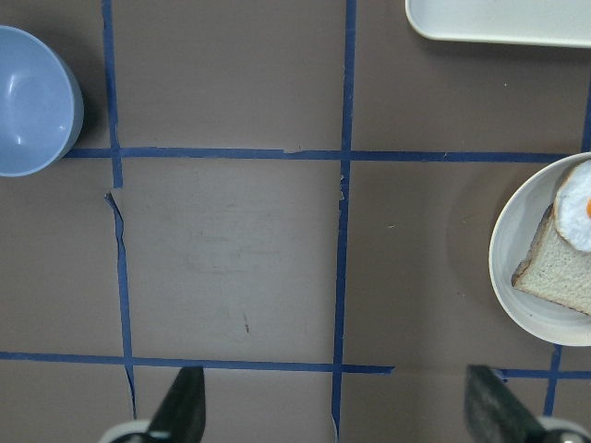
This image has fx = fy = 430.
**To hide the egg near [573, 196], which half of the photo should you cover, the right or left?**
Right

**Sharing only one half of the picture, left or right, which half would mostly show the egg near [573, 196]?**
Right

